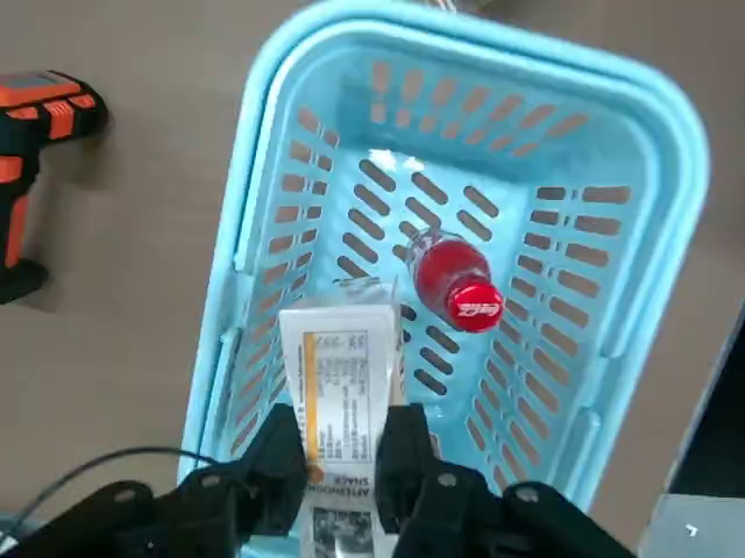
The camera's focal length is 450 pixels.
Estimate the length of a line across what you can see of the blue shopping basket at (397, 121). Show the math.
Physical size: about 23.1 cm
Opposite edges: (222, 215), (669, 294)
Size in the image = sqrt((669 - 222)^2 + (294 - 215)^2) = 454 px
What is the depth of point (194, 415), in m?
0.246
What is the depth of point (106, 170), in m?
0.397
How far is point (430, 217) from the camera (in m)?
0.400
